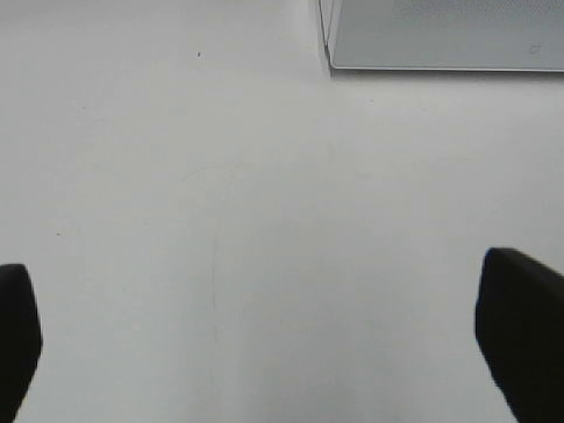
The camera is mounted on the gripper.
The point at (x=59, y=166) to the point at (x=218, y=92), how far in centimeters? Digits only.
15.5
Depth reading at the point at (x=456, y=334) in centimeters? Digits only.
39.2
depth of the point at (x=218, y=92)
(Unit: centimeters) Digits only.
52.3
